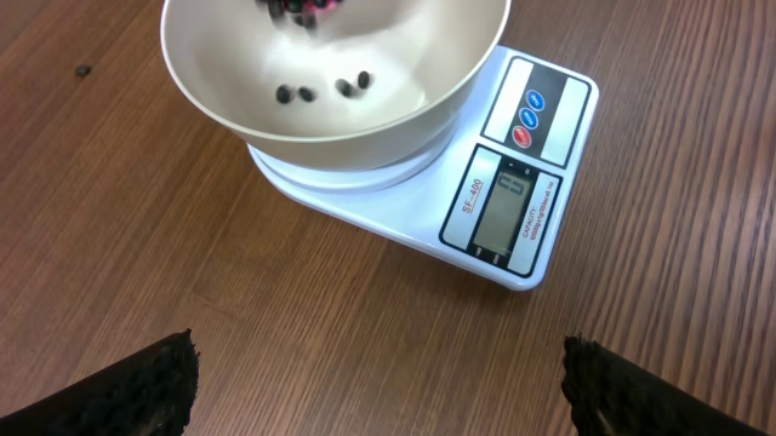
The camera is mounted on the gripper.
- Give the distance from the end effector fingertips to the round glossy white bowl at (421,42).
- ~0.212 m
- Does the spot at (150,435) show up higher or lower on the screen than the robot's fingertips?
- lower
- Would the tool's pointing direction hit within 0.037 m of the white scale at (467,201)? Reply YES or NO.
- NO
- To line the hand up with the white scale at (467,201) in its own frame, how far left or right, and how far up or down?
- right 0.046 m, then down 0.020 m
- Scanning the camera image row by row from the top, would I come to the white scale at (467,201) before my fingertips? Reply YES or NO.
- YES
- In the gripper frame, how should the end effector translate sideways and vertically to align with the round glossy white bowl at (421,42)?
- right 0.021 m, then up 0.063 m
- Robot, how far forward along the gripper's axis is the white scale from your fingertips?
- ~0.141 m
